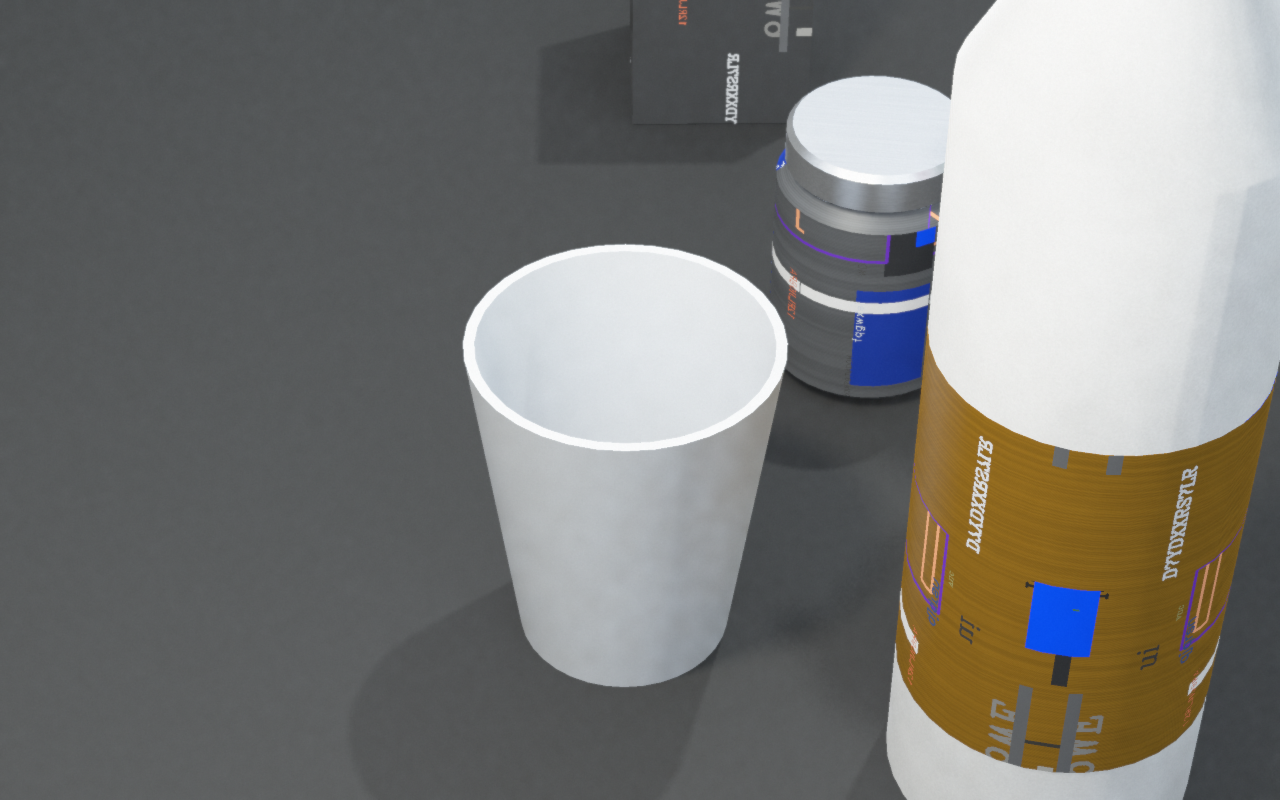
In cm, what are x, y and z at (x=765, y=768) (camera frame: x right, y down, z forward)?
(3.6, 10.7, 75.5)

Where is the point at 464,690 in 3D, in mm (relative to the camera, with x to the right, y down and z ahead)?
(-52, 87, 778)

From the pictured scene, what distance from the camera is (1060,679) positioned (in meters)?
0.679

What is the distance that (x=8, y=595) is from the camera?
2.646 ft

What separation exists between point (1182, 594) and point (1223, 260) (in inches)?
4.35

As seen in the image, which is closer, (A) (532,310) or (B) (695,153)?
(A) (532,310)

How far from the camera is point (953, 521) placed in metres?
0.668

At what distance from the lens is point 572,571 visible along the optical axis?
0.743m

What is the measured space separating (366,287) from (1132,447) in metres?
0.373

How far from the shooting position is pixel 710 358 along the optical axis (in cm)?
77.5

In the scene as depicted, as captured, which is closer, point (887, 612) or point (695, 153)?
point (887, 612)

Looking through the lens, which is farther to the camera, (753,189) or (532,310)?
(753,189)

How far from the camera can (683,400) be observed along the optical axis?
2.589ft

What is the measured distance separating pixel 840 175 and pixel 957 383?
190 mm

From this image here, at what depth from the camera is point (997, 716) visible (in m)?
0.695

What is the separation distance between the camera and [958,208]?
61.8 centimetres

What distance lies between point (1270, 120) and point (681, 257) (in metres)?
0.225
